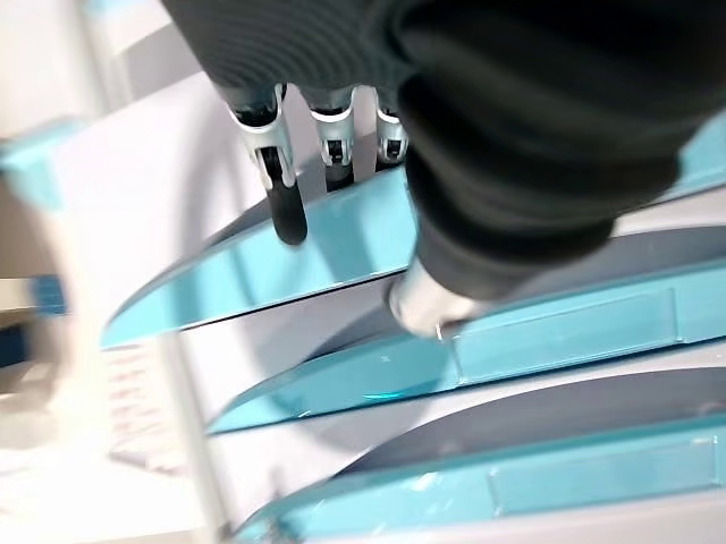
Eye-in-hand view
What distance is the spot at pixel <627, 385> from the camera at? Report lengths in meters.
Maybe 0.148 meters.

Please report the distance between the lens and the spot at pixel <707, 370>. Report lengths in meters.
0.142 meters.

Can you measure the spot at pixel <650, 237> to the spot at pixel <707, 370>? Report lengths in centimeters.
About 5.8 centimeters, straight-line.

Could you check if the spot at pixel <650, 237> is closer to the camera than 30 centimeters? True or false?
true

